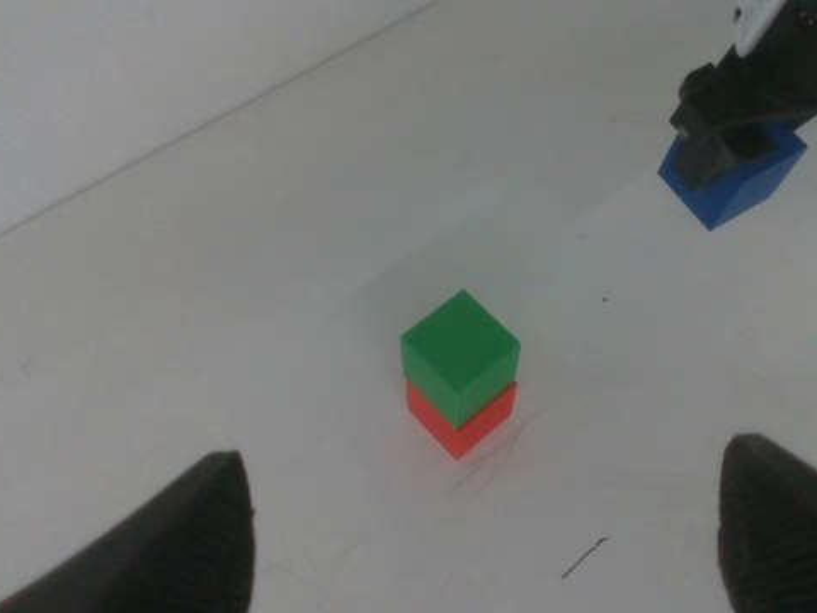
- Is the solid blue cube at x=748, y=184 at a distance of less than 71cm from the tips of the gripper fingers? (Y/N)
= Y
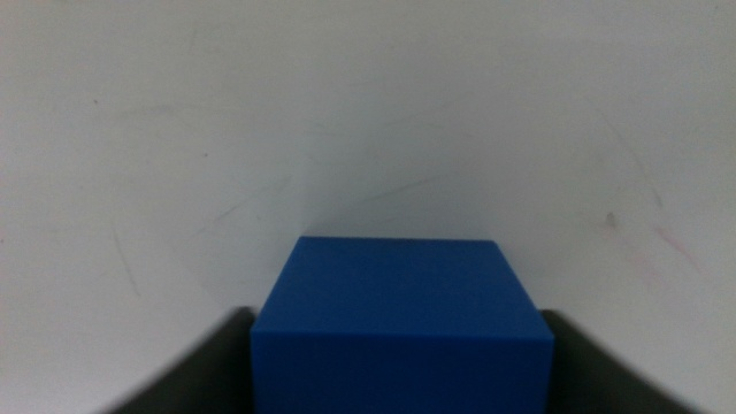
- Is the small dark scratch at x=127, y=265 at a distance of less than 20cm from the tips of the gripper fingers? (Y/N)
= Y
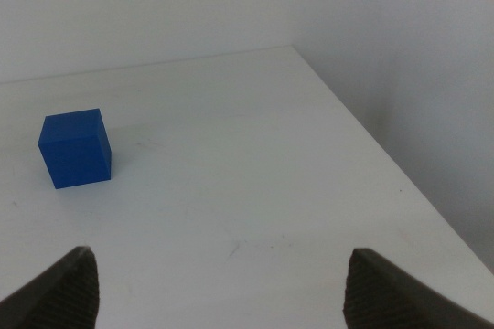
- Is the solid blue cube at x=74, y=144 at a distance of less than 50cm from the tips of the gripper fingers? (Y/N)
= Y
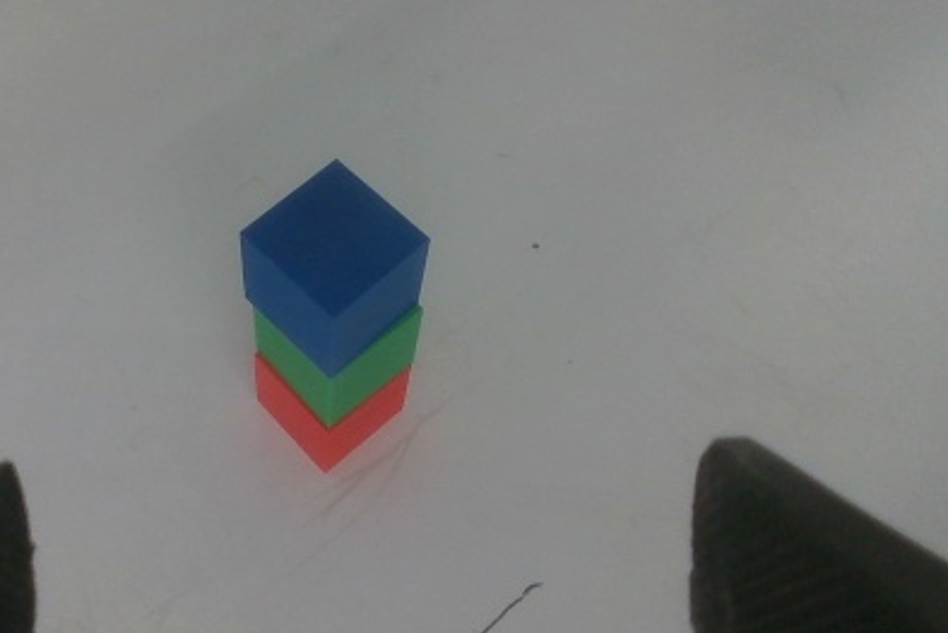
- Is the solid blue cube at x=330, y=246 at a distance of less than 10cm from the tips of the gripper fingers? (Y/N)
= N
